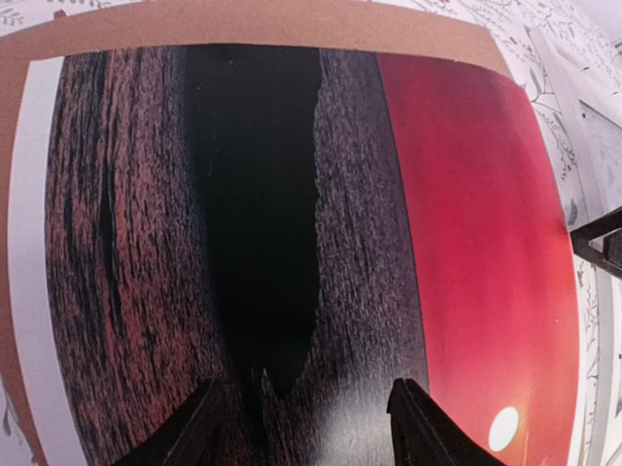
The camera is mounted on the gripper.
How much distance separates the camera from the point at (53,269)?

0.085 metres

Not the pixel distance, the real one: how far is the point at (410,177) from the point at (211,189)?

0.082 metres

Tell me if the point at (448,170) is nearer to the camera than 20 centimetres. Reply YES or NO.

YES

